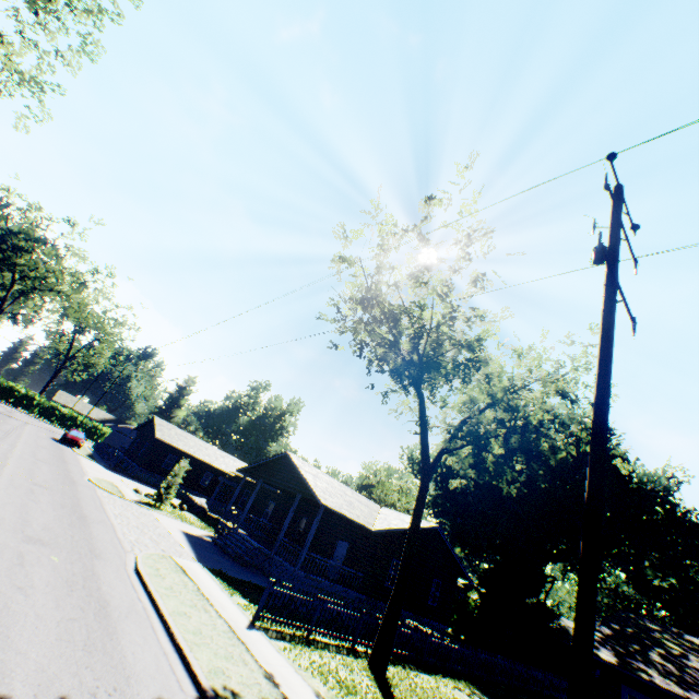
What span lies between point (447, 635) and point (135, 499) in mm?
28453

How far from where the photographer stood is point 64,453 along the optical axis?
29844mm

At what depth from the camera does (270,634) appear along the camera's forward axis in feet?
36.6

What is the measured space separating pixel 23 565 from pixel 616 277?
1404cm

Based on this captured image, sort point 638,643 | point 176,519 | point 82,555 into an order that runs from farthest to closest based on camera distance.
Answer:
point 176,519
point 638,643
point 82,555

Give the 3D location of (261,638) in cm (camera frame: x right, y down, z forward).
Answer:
(-256, 841, 1018)

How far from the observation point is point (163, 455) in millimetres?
40000

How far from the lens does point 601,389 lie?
5469 millimetres

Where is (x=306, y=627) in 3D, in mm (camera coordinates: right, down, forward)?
(-1564, 10078, 12672)

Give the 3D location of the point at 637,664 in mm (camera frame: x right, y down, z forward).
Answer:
(9605, 10516, 11664)

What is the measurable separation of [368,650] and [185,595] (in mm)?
8648

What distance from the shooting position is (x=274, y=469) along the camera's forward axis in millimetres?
24797

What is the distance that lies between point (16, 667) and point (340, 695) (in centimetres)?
761

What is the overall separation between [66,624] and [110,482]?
2301 centimetres

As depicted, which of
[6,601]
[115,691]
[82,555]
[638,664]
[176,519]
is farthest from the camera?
[176,519]

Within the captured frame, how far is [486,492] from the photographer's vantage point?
121ft

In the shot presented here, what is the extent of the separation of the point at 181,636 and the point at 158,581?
339cm

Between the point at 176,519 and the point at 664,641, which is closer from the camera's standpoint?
the point at 664,641

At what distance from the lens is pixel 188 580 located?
12.2 m

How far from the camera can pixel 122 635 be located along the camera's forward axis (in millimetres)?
7230

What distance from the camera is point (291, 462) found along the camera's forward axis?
24.0 m

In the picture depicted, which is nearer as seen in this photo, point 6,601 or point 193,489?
point 6,601

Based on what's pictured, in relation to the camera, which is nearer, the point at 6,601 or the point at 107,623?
the point at 6,601
